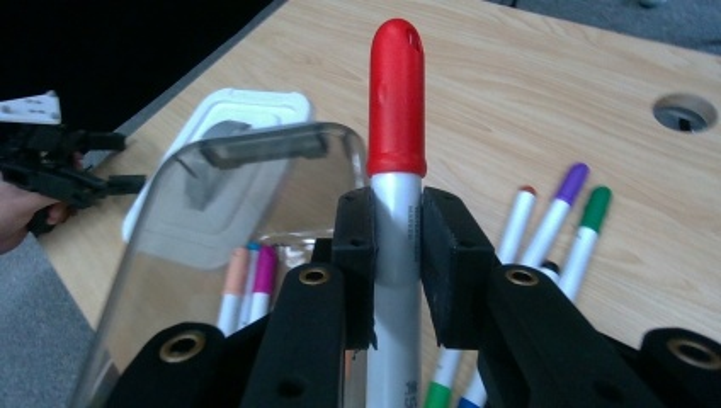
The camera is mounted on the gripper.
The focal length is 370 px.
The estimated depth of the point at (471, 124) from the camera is 395 mm.
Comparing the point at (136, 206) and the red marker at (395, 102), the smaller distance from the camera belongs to the red marker at (395, 102).
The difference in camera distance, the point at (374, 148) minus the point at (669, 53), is -279 mm.
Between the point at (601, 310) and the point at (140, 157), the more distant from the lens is the point at (140, 157).
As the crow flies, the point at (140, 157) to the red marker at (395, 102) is 491 mm.
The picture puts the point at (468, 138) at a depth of 387 mm.
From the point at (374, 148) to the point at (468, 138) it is 307 mm.
